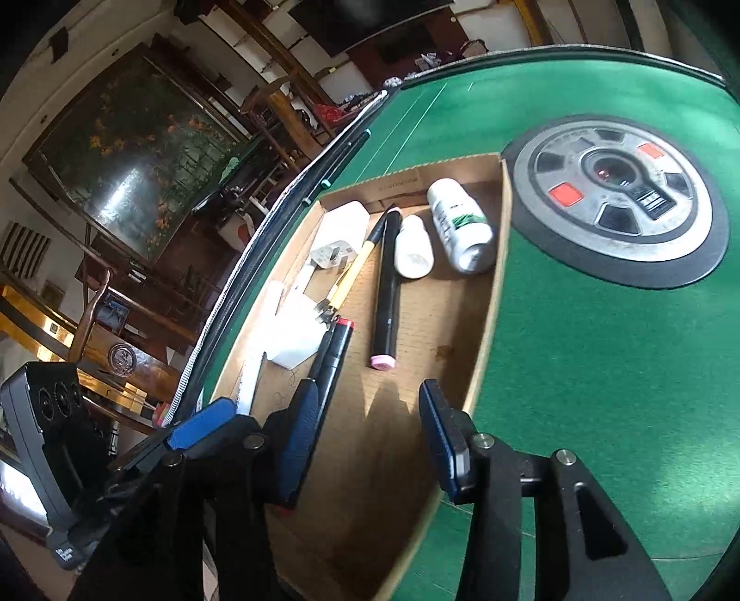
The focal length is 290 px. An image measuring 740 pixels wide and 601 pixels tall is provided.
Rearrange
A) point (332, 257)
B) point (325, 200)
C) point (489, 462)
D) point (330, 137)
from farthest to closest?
1. point (330, 137)
2. point (325, 200)
3. point (332, 257)
4. point (489, 462)

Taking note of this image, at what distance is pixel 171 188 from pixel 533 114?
315.1 centimetres

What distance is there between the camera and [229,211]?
1625 millimetres

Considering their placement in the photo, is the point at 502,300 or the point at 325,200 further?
the point at 325,200

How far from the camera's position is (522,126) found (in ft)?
0.75

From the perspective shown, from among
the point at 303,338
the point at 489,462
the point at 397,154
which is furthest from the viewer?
the point at 397,154

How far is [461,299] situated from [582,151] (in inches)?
7.48

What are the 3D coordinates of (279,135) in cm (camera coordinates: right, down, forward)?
(-48.5, -95.1, 127.0)

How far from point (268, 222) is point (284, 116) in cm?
107.7

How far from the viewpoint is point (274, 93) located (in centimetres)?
99.6

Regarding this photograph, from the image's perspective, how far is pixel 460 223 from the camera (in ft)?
0.52

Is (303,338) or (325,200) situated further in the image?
(325,200)

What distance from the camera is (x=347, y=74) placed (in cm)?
199.3

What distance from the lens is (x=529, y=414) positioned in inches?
4.76

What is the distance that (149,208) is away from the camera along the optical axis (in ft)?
6.82

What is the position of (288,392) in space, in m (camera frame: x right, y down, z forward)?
(-0.065, 0.065, 0.216)

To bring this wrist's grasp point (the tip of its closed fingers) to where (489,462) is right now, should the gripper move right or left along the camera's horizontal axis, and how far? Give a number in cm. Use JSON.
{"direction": "right", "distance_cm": 3.2}

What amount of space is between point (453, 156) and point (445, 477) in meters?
0.30

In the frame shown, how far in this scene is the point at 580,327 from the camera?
0.409 feet

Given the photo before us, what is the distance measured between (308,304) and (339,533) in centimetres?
17.0

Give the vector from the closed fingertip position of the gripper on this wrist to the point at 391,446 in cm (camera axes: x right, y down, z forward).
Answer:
(1.1, 4.1, 2.0)

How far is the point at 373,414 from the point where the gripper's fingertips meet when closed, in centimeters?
4.5

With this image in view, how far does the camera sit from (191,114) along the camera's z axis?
2.11m

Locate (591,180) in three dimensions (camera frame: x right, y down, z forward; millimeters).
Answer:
(175, -104, 155)

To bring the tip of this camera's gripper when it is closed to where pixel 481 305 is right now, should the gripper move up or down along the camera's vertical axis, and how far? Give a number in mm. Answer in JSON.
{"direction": "up", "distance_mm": 40}

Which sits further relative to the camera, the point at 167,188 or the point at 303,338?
the point at 167,188

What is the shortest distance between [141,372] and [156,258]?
219.6cm
